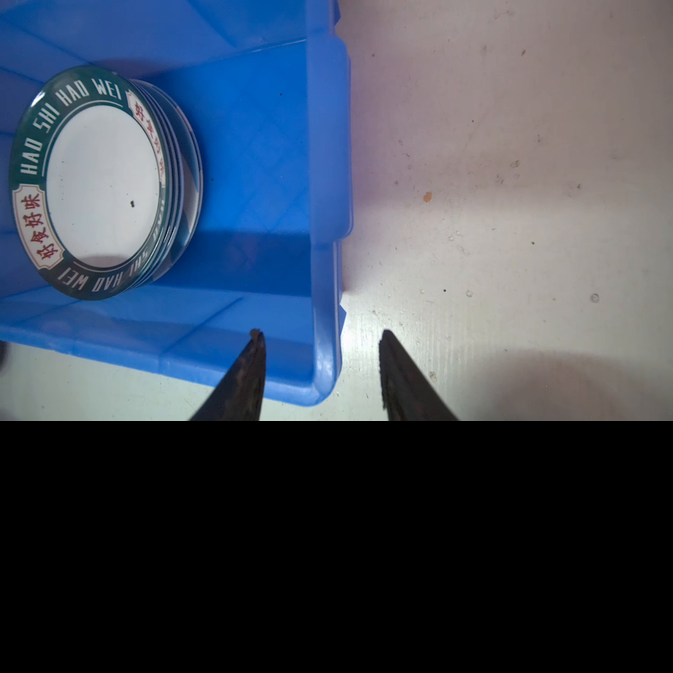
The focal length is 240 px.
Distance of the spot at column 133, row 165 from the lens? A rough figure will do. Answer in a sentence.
The camera's distance to the spot at column 133, row 165 comes out to 22 cm.

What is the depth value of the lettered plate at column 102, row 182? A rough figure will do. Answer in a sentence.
From the viewpoint of this photo, the lettered plate at column 102, row 182 is 23 cm away.

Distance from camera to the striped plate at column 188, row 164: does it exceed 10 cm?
yes

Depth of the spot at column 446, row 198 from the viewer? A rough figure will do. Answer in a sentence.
From where the picture was taken, the spot at column 446, row 198 is about 18 cm away.

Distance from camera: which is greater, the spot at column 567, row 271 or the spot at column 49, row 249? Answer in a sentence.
Between the spot at column 567, row 271 and the spot at column 49, row 249, the one lying at greater depth is the spot at column 49, row 249.

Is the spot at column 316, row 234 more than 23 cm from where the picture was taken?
no

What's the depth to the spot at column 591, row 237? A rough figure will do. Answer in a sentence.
The range from the camera to the spot at column 591, row 237 is 16 cm.

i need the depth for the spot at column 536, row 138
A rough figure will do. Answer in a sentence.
Relative to the camera, the spot at column 536, row 138 sits at a depth of 17 cm.

